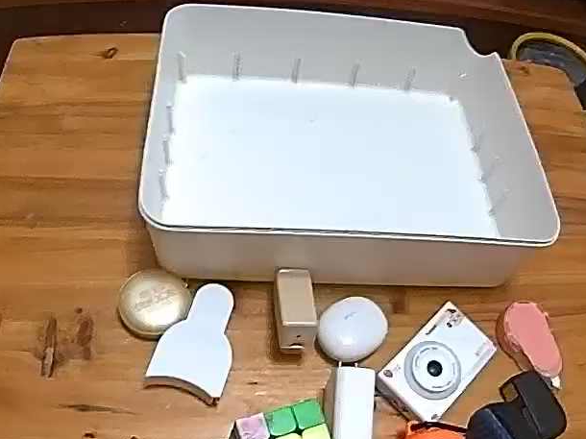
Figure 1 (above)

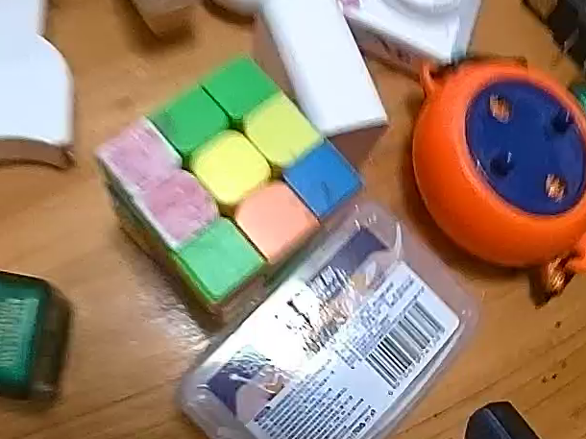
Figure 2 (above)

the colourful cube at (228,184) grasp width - 18 millimeters
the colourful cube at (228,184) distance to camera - 153 millimeters
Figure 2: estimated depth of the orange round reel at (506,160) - 175 millimeters
